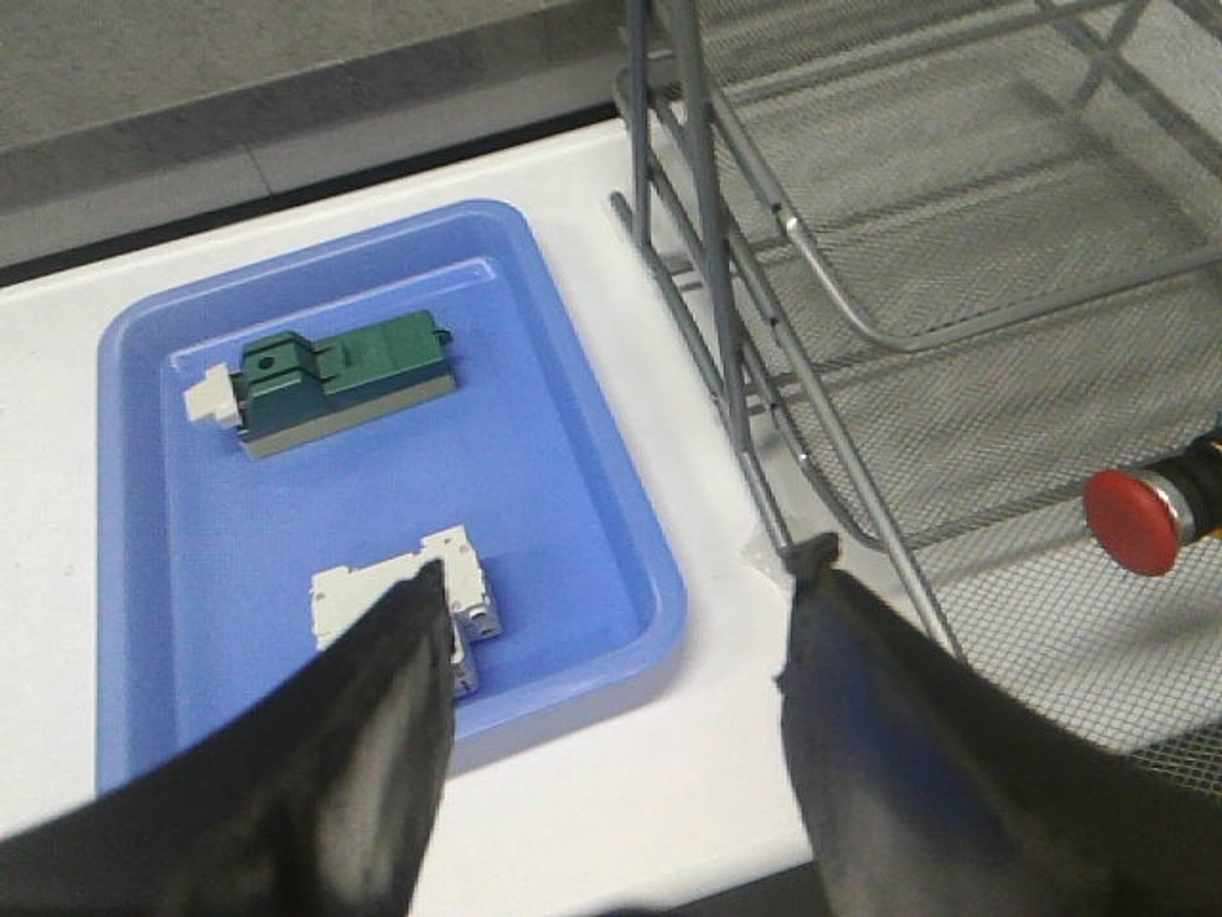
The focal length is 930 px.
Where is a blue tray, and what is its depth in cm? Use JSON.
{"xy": [214, 535], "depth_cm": 48.9}
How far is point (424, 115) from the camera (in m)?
0.621
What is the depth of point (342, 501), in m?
0.493
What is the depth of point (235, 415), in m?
0.487
